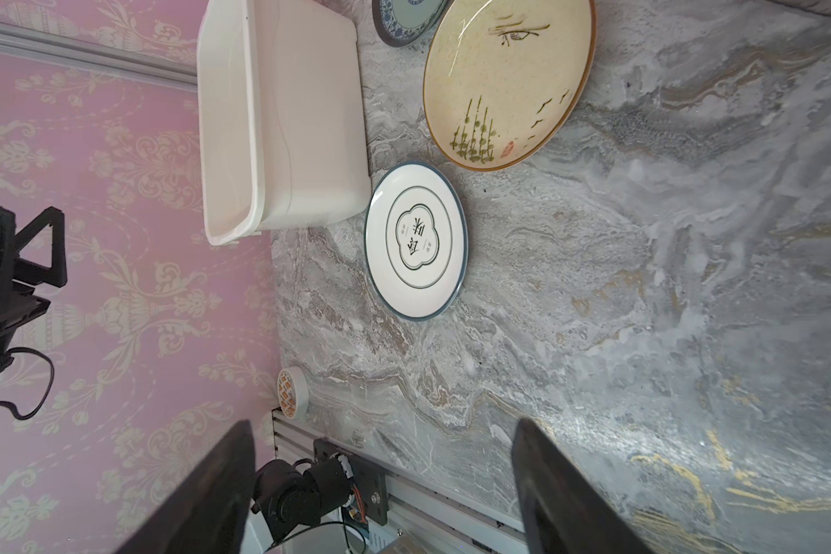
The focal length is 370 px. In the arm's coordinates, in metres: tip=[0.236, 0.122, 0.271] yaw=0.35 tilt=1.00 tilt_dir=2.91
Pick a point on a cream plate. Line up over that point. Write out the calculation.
Cream plate: pixel (511, 51)
Spot straight below the gripper: (683, 317)
Offset right in the image ≈ -0.127 m
Offset up in the image ≈ 0.218 m
Image right, in the arm's axes = (cos(yaw), sin(yaw)) = (cos(0.35), sin(0.35)) = (0.939, 0.343)
Image up, in the arm's axes = (-sin(yaw), cos(yaw)) = (-0.343, 0.939)
Move = offset right * image right + offset up * image up = -0.127 * (0.939, 0.343) + 0.218 * (-0.343, 0.939) = (-0.194, 0.161) m
Goal = tip + move = (0.236, 0.122) + (-0.194, 0.161) = (0.042, 0.283) m
Distance to move = sqrt((-0.194)^2 + 0.161^2) = 0.252 m
Lined up before moving (within 0.02 m)? 0.252 >= 0.02, so no
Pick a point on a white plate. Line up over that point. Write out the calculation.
White plate: pixel (416, 239)
Spot straight below the gripper: (683, 317)
Offset right in the image ≈ -0.262 m
Offset up in the image ≈ 0.049 m
Image right, in the arm's axes = (cos(yaw), sin(yaw)) = (cos(0.35), sin(0.35)) = (0.939, 0.343)
Image up, in the arm's axes = (-sin(yaw), cos(yaw)) = (-0.343, 0.939)
Move = offset right * image right + offset up * image up = -0.262 * (0.939, 0.343) + 0.049 * (-0.343, 0.939) = (-0.263, -0.044) m
Goal = tip + move = (0.236, 0.122) + (-0.263, -0.044) = (-0.027, 0.078) m
Distance to move = sqrt((-0.263)^2 + (-0.044)^2) = 0.267 m
Lined up before moving (within 0.02 m)? 0.267 >= 0.02, so no
